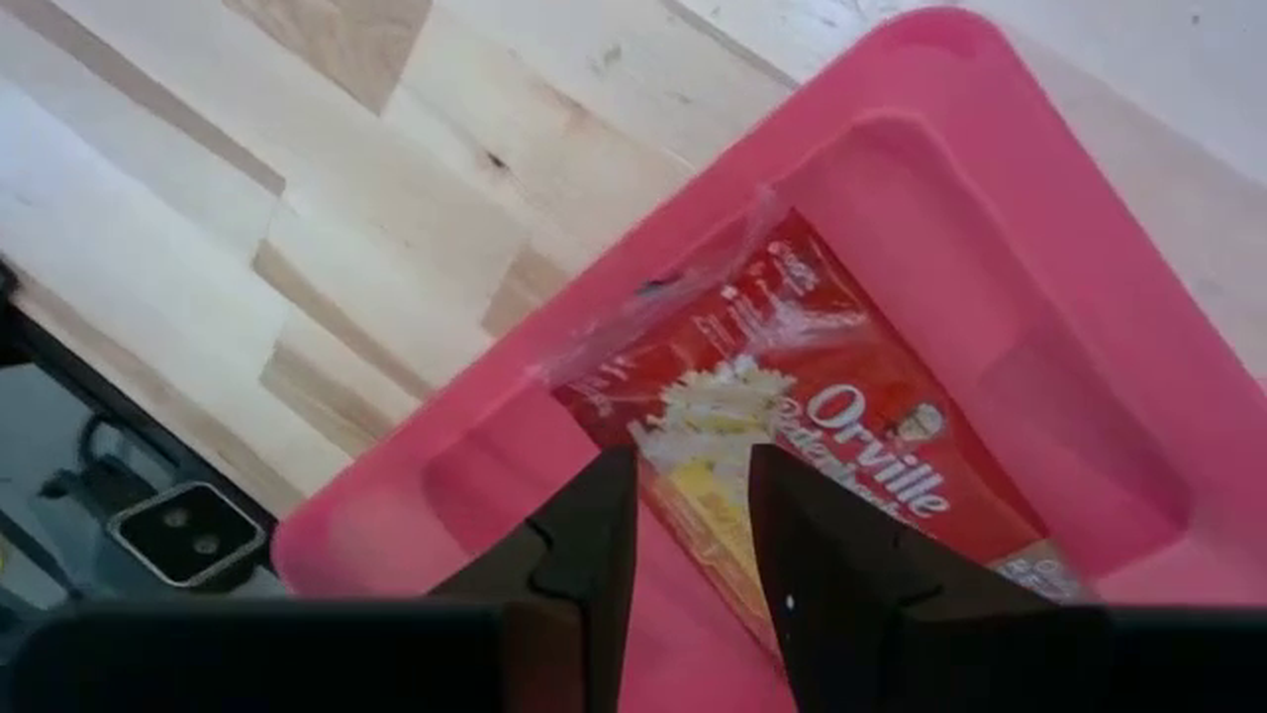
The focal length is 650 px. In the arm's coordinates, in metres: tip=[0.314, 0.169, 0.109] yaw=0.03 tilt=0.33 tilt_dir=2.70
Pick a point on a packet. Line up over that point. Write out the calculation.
Packet: at (773, 363)
Where the gripper would land: (761, 355)
Offset right in the picture ≈ 0.004 m
Offset up in the picture ≈ -0.003 m
Picture right, in the arm's axes = (cos(yaw), sin(yaw)) = (cos(0.03), sin(0.03)) = (1.000, 0.030)
Picture up, in the arm's axes = (-sin(yaw), cos(yaw)) = (-0.030, 1.000)
Move = offset right × picture right + offset up × picture up = 0.004 × (1.000, 0.030) + (-0.003) × (-0.030, 1.000) = (0.004, -0.003) m
Goal = tip + move = (0.314, 0.169) + (0.004, -0.003) = (0.318, 0.166) m
Length of the move = √(0.004² + (-0.003)²) = 0.005 m
Lined up before moving (within 0.02 m)? 0.005 < 0.02, so yes
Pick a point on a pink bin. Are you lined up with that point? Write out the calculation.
Pink bin: at (921, 155)
Where the gripper would land: (761, 355)
Offset right in the picture ≈ 0.045 m
Offset up in the picture ≈ 0.062 m
Picture right, in the arm's axes = (cos(yaw), sin(yaw)) = (cos(0.03), sin(0.03)) = (1.000, 0.030)
Picture up, in the arm's axes = (-sin(yaw), cos(yaw)) = (-0.030, 1.000)
Move = offset right × picture right + offset up × picture up = 0.045 × (1.000, 0.030) + 0.062 × (-0.030, 1.000) = (0.043, 0.063) m
Goal = tip + move = (0.314, 0.169) + (0.043, 0.063) = (0.357, 0.232) m
Length of the move = √(0.043² + 0.063²) = 0.076 m
Lined up (within 0.02 m)? 0.076 ≥ 0.02, so no
